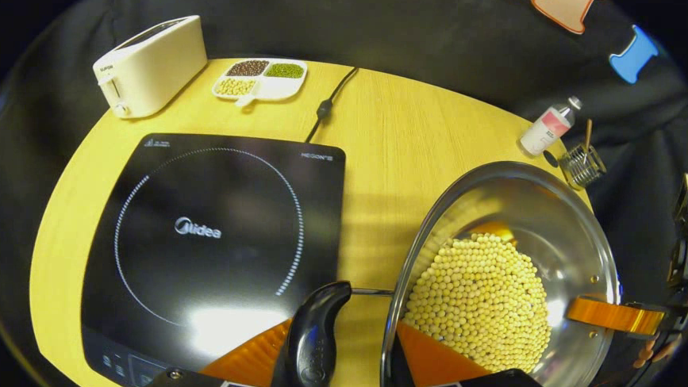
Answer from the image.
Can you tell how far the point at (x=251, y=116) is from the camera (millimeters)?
348

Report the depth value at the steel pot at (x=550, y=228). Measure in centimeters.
18.4

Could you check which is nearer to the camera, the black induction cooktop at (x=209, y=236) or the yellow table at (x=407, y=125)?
black induction cooktop

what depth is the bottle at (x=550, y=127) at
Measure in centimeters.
33.6

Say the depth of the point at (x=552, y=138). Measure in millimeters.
347

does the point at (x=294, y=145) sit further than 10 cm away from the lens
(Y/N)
Y.

